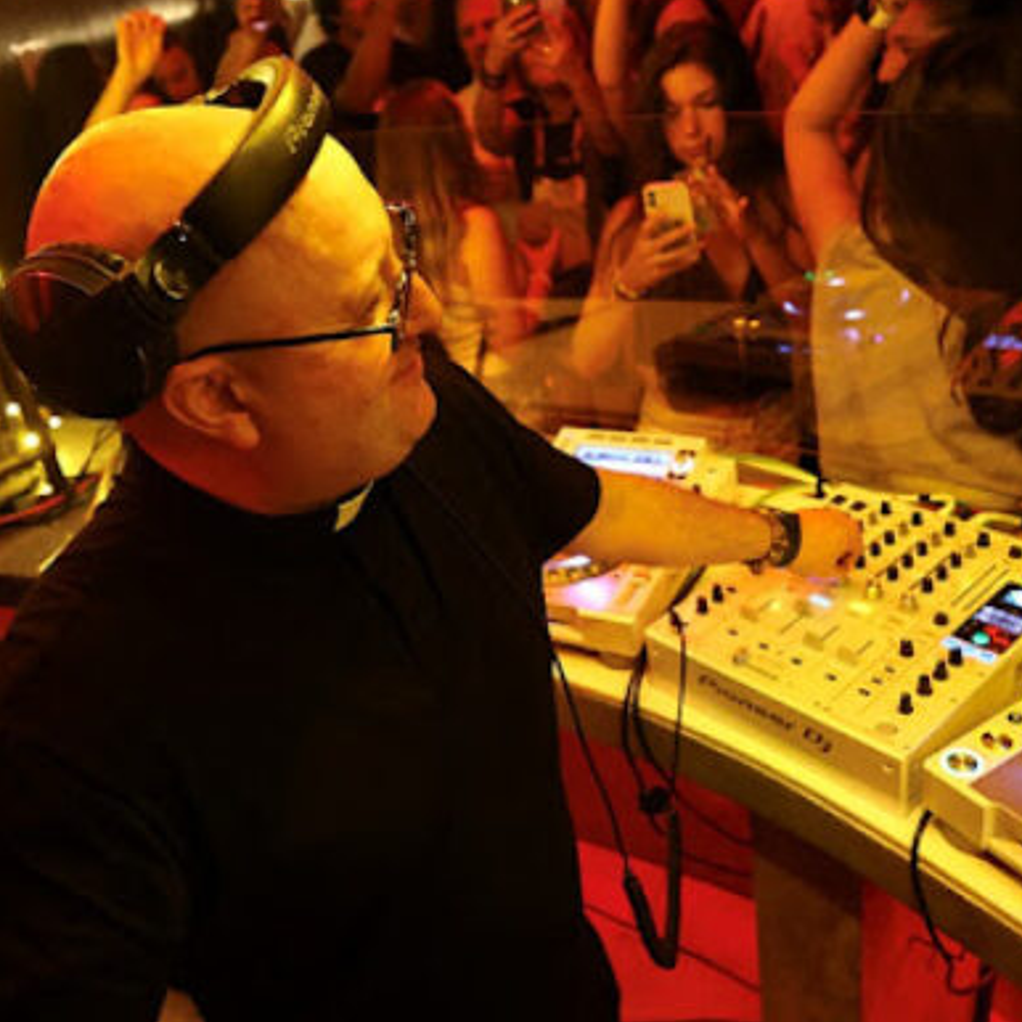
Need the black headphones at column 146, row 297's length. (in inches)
7.7in
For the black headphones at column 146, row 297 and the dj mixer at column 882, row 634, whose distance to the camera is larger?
the dj mixer
